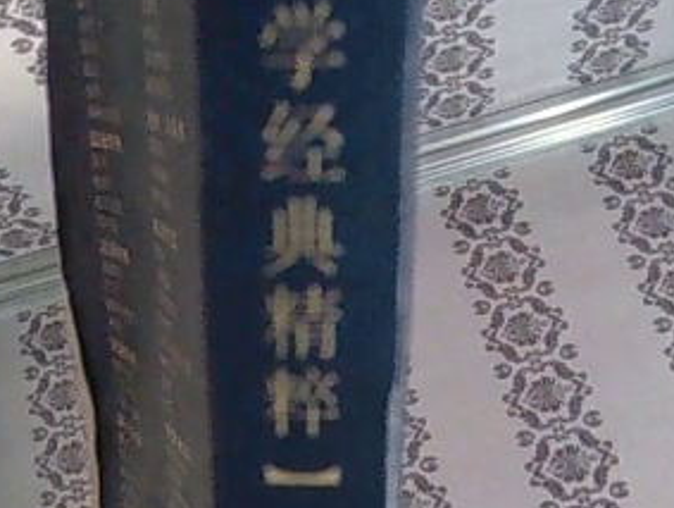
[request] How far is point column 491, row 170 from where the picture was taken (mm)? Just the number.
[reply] 856
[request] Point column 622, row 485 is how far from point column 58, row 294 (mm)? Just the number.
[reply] 520
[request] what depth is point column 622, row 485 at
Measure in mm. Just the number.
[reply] 717
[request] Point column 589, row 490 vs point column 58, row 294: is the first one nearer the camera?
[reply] yes
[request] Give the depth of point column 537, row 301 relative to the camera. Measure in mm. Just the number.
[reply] 795
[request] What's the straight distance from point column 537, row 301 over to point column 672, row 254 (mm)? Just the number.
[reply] 118
